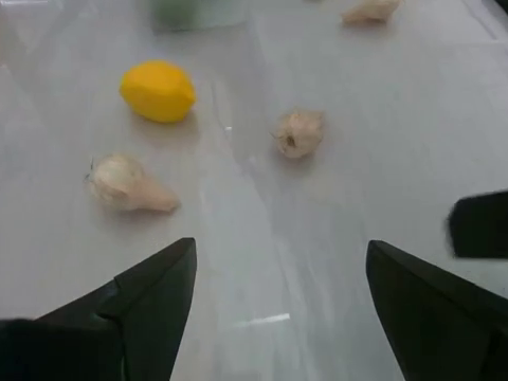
<question>Where would you grab the garlic bulb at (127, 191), its left or right side, to pull it out toward the nearest side edge of the image?</question>
<answer>left</answer>
<question>Of the two sideways gaps around the lemon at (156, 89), is the gap to the left border the larger one?</question>
<answer>no</answer>
<question>Which side of the lemon would you tap to send it away from the middle of the picture, left or right?</question>
<answer>right</answer>
<question>If the arm jogs its gripper a bit to the right in the camera image, does that move it toward or away from the garlic bulb?</question>
<answer>away from</answer>
